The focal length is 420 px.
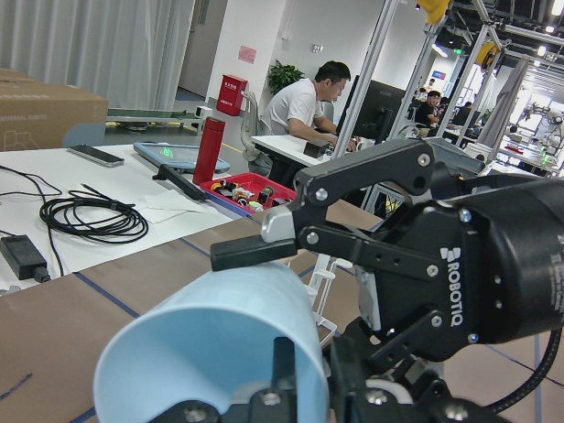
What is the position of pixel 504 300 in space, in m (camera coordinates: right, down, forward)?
(0.098, 0.039, 0.185)

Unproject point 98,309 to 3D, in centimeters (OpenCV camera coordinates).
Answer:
(-27.0, 14.3, 62.8)

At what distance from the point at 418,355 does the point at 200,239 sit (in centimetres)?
74.8

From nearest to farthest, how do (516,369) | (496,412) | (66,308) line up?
1. (496,412)
2. (66,308)
3. (516,369)

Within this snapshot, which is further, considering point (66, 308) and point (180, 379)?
point (66, 308)

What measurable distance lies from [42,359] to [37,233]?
1.494 ft

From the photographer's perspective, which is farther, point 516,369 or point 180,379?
point 516,369

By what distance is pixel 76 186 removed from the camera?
1.141 meters

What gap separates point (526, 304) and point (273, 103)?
2728mm

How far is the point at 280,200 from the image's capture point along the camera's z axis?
141.1 cm

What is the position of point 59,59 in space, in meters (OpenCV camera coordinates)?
(-1.855, -1.275, 3.564)

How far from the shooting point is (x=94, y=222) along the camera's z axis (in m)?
1.001

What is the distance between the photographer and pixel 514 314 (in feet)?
0.598

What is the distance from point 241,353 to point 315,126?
2.740 meters

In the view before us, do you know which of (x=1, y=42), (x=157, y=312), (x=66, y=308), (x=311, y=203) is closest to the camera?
(x=157, y=312)

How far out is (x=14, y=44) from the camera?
3219 mm

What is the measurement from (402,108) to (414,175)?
71.19 inches

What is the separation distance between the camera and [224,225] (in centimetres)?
100.8

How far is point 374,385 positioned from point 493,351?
0.847m

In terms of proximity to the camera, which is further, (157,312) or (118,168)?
(118,168)

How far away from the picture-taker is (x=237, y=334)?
202 mm

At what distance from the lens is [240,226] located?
1028 millimetres

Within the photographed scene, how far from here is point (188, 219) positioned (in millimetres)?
1158
